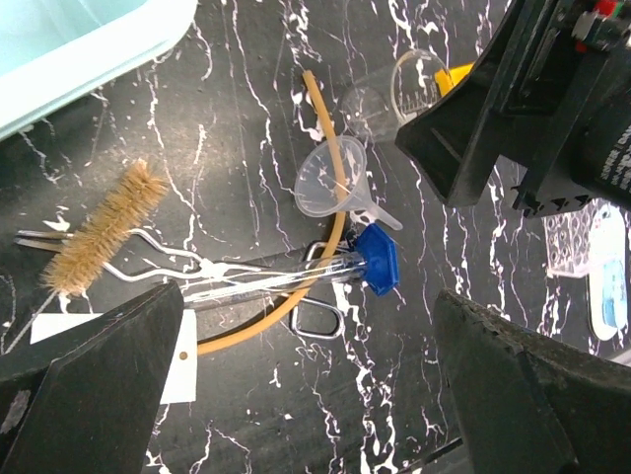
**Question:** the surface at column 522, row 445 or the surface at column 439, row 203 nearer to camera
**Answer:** surface at column 522, row 445

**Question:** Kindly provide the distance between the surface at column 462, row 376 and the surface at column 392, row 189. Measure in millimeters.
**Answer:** 268

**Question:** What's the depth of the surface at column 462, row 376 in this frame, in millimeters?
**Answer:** 118

